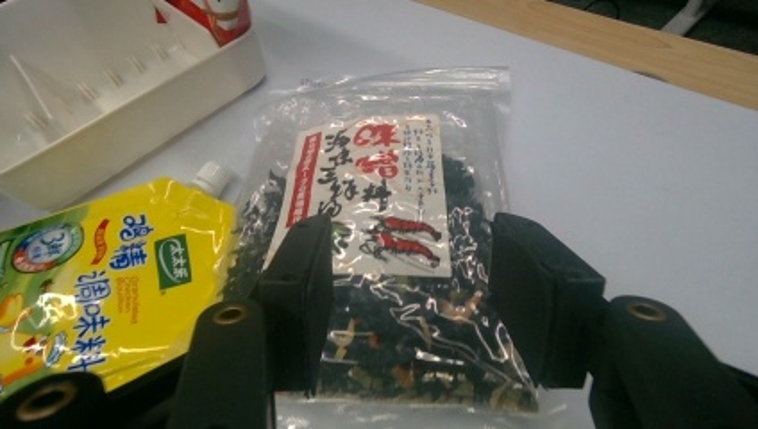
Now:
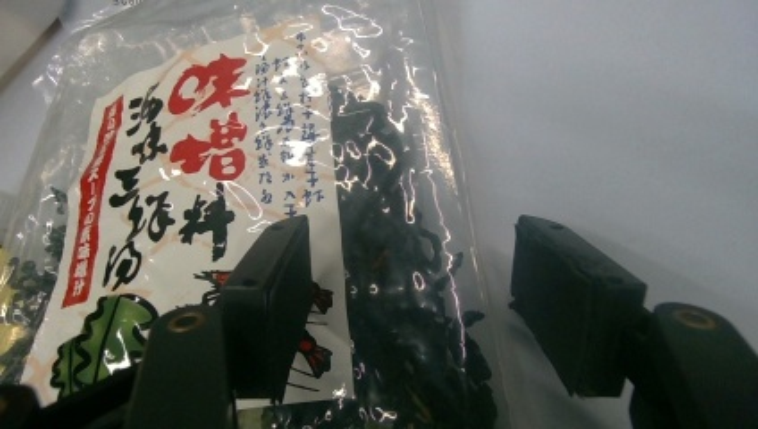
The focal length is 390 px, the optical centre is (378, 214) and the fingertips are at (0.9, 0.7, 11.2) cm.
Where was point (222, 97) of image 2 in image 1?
[385, 141]
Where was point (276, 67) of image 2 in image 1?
[415, 133]
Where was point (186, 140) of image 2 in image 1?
[365, 158]
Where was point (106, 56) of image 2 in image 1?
[305, 110]
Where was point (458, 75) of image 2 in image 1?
[501, 155]
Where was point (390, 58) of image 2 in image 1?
[472, 138]
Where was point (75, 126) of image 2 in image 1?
[285, 142]
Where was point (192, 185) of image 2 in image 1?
[368, 178]
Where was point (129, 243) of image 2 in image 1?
[333, 200]
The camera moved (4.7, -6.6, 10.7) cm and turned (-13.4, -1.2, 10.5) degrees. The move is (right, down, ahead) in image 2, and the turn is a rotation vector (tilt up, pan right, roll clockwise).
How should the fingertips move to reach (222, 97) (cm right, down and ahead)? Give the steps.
In image 1: (385, 141)
Lens distortion: small
With the camera's turn undone = (385, 141) rotated by (13.4, 1.2, -10.5) degrees = (371, 40)
Parallax in x = 371 - 222 = 149 px
Pixels from centre = 371 - 378 = -7 px
Depth = (focal length * move right - pixels from centre * move ahead) / parallax = (390 * 4.7 - (-7) * 10.7) / 149 = (1833 - (-74.9)) / 149 = 1907.9 / 149 = 12.8 cm
Right of the camera = (x - centre x) * depth / focal length = (222 - 378) * 12.8 / 390 = -5.1 cm
Down from the camera = (y - centre y) * depth / focal length = (97 - 214) * 12.8 / 390 = -3.8 cm
Offset = (right, down, depth) - fingertips = (-5.1, -3.8, 12.8) - (0.9, 0.7, 11.2) = (-6.0, -4.5, 1.6) cm
Is that point where the fingertips would close? no
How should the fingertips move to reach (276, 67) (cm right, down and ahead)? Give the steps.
In image 1: (415, 133)
Lens distortion: small
With the camera's turn undone = (415, 133) rotated by (13.4, 1.2, -10.5) degrees = (401, 24)
Parallax in x = 401 - 276 = 125 px
Pixels from centre = 401 - 378 = 23 px
Depth = (focal length * move right - pixels from centre * move ahead) / parallax = (390 * 4.7 - 23 * 10.7) / 125 = (1833 - 246.1) / 125 = 1586.9 / 125 = 12.7 cm
Right of the camera = (x - centre x) * depth / focal length = (276 - 378) * 12.7 / 390 = -3.3 cm
Down from the camera = (y - centre y) * depth / focal length = (67 - 214) * 12.7 / 390 = -4.8 cm
Offset = (right, down, depth) - fingertips = (-3.3, -4.8, 12.7) - (0.9, 0.7, 11.2) = (-4.2, -5.5, 1.5) cm
Is that point where the fingertips would close? no
